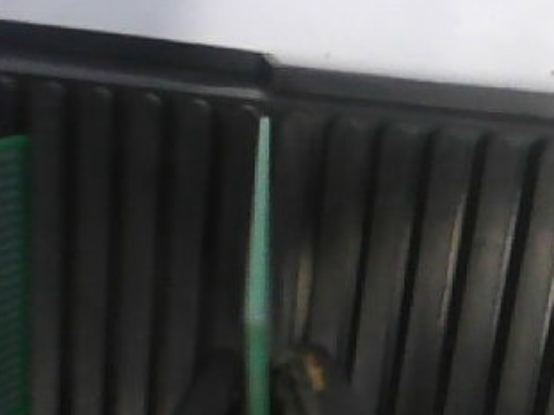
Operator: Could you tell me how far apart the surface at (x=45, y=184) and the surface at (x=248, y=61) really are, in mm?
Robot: 53mm
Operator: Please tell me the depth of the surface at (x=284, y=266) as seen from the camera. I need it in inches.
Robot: 6.5in
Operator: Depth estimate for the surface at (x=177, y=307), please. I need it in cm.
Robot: 17.0cm
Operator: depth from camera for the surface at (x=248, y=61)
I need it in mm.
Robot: 192mm
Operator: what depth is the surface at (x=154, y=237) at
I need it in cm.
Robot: 16.7cm
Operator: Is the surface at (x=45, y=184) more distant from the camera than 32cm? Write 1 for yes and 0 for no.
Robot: 0
